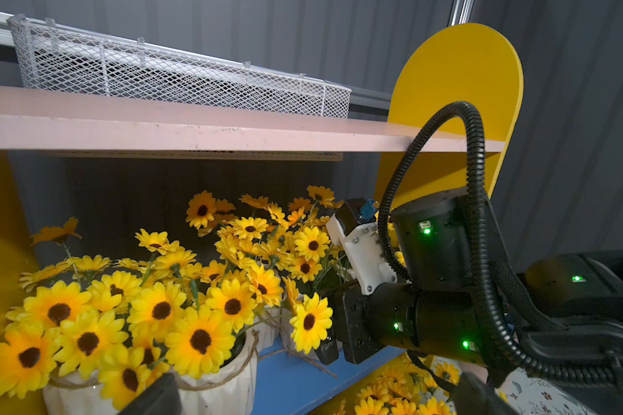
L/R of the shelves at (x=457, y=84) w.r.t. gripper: right
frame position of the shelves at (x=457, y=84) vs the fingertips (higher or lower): higher
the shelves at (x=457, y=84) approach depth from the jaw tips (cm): 38
